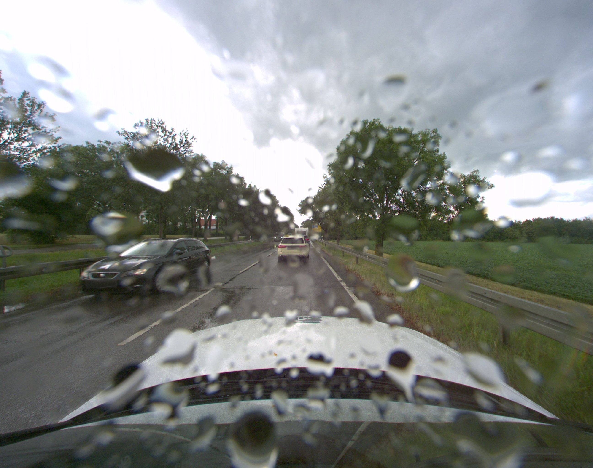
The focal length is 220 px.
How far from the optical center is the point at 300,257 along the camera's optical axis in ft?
39.9

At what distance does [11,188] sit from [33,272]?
2421 centimetres

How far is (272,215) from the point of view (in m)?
54.8

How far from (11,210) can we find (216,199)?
20.1 metres

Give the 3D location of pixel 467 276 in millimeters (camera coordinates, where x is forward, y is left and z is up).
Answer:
(13994, -10536, -2727)

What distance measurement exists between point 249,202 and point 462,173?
35113 millimetres

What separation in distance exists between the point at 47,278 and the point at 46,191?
1921 cm

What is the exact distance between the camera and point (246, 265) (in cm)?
1106

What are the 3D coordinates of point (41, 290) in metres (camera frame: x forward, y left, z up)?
(5.93, 6.93, -1.52)

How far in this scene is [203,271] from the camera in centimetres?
843

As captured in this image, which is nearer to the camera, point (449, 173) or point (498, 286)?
point (498, 286)

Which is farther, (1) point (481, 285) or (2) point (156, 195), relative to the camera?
(2) point (156, 195)

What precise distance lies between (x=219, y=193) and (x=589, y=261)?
4202 cm

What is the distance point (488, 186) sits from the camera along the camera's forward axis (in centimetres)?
1335

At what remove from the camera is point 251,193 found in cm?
4364

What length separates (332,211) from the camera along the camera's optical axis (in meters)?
33.3

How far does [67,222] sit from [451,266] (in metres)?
38.0

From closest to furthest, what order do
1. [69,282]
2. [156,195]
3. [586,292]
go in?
[69,282], [586,292], [156,195]

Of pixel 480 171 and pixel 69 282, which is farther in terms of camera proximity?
pixel 480 171

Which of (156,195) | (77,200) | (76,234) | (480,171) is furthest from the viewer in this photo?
(77,200)

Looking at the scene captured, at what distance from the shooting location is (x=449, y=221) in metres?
16.0

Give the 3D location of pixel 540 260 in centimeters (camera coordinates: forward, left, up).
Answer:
(2256, -2440, -275)

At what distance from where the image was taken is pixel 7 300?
17.0 ft
